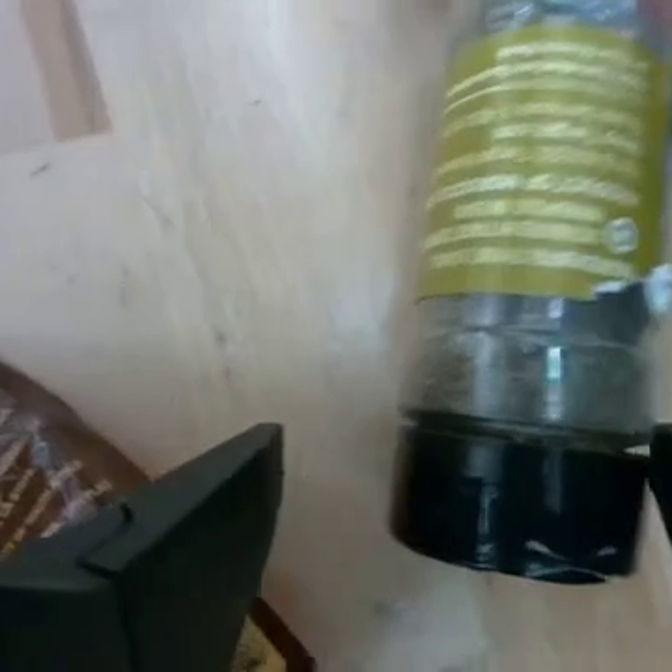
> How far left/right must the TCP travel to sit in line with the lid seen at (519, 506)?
0.006 metres right
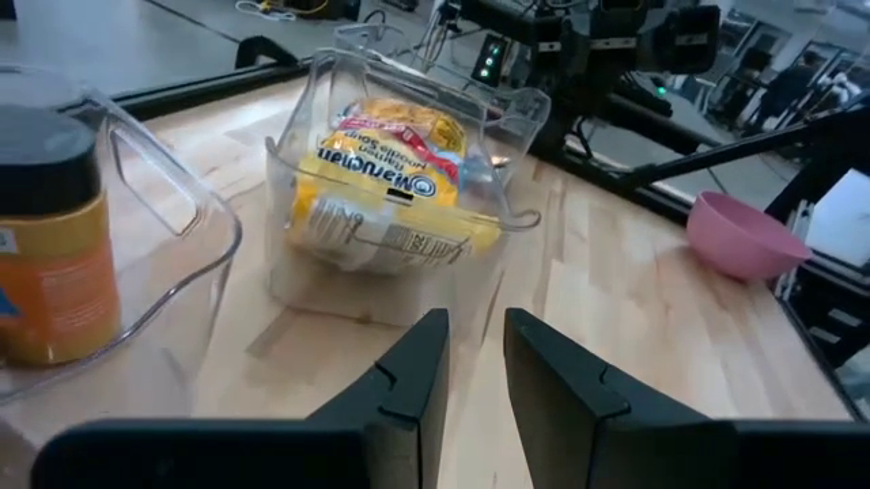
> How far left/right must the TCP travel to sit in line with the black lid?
0.149 metres left
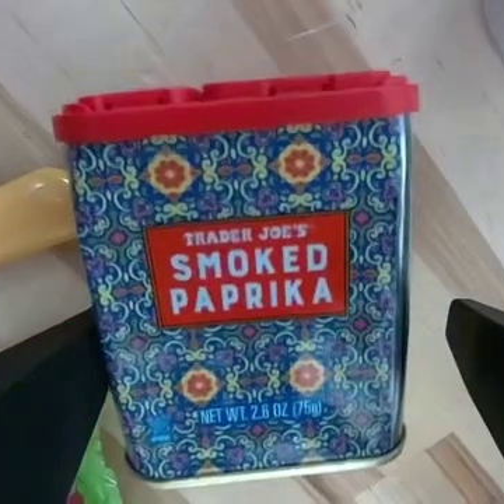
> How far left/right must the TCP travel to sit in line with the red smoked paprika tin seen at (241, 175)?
0.012 metres left
